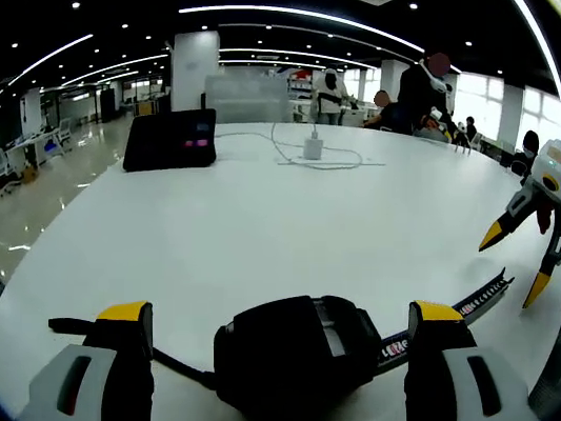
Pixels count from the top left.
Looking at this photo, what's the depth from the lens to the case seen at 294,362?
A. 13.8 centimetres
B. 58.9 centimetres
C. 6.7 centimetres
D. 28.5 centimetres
C. 6.7 centimetres

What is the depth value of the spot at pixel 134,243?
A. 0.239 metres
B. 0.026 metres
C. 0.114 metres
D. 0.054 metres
A. 0.239 metres

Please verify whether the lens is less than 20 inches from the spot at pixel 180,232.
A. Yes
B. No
A. Yes

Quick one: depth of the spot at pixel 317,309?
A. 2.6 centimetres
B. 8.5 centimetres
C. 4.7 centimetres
B. 8.5 centimetres

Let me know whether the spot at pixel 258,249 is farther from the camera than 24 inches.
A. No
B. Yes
A. No

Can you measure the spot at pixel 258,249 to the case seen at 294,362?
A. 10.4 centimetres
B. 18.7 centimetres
B. 18.7 centimetres

